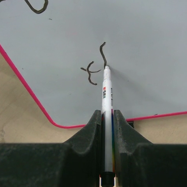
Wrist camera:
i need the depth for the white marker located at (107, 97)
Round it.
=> ~16 centimeters
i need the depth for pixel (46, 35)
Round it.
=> ~18 centimeters
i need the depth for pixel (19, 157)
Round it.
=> ~3 centimeters
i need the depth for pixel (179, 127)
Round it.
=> ~27 centimeters
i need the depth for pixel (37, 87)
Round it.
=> ~23 centimeters
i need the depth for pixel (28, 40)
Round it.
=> ~18 centimeters
